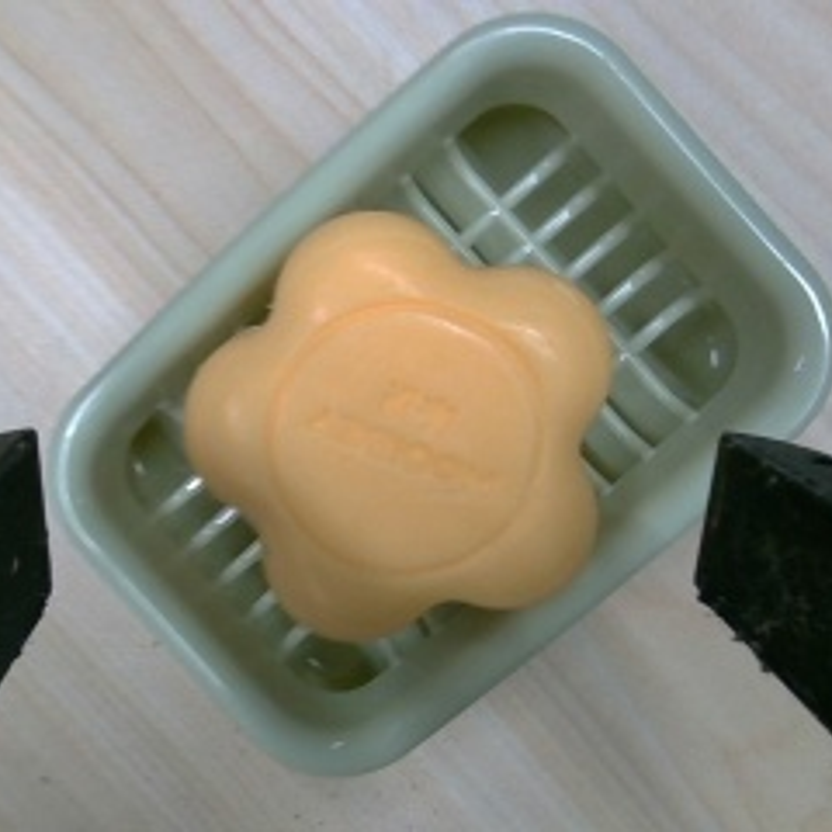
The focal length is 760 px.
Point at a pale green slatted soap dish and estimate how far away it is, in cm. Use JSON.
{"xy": [771, 296], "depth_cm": 12.3}
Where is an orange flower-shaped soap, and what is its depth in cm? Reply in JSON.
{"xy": [403, 424], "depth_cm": 10.4}
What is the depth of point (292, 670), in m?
0.138
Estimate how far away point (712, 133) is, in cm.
14.7
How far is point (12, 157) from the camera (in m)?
0.158
